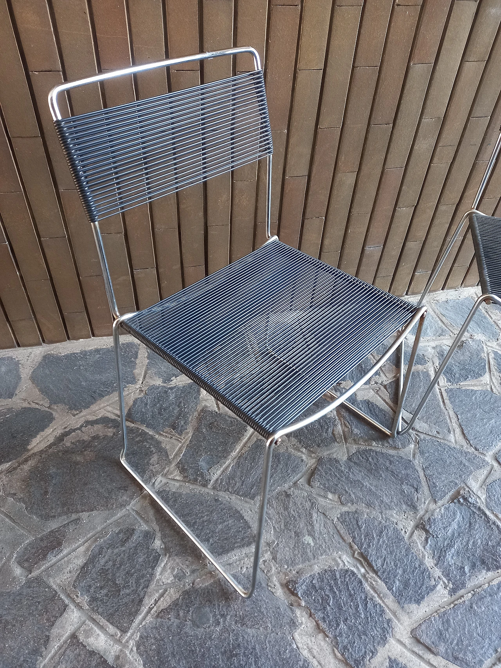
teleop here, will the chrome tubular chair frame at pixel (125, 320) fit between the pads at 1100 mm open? yes
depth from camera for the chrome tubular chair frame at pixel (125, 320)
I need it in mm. 1209 mm from the camera.
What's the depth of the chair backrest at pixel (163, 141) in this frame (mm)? About 1210 mm from the camera.
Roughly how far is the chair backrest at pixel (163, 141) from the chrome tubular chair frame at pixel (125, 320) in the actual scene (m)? Close to 0.319 m.
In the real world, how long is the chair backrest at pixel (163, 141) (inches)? Probably 14.3 in.
